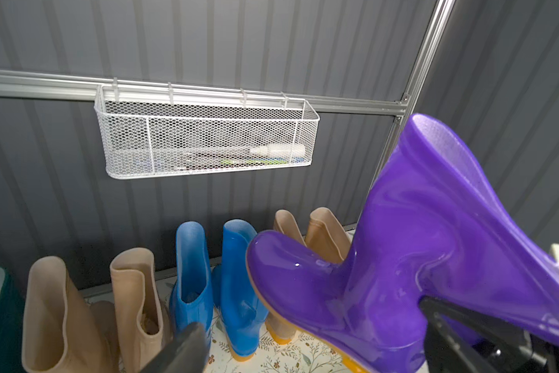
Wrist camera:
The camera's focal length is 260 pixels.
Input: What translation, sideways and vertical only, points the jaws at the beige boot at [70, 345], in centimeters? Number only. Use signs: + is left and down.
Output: [29.1, 21.6]
